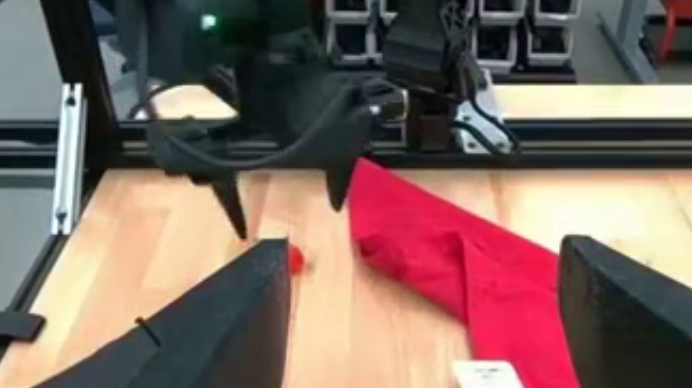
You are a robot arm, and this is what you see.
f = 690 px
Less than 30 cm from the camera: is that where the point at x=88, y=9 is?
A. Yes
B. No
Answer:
B.
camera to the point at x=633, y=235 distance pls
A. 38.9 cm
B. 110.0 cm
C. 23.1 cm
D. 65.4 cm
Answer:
D.
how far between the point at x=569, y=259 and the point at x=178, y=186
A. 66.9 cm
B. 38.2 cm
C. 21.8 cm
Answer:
A.
